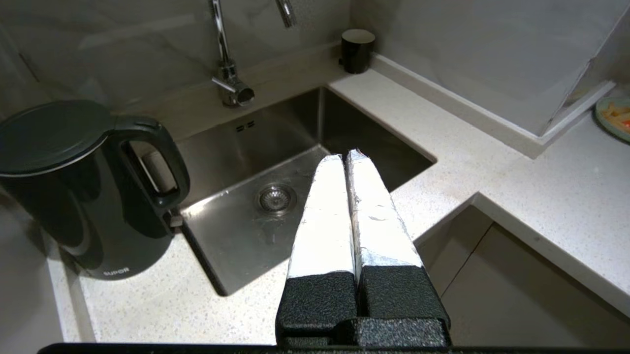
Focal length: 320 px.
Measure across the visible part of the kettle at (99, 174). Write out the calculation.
Actual span ≈ 25.2 cm
Edge pixels: (33, 107), (169, 244)
Span in the image = √((169 − 33)² + (244 − 107)²) = 193 px
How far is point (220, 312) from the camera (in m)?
0.454
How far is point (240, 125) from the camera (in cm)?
80.6
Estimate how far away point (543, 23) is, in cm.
57.7
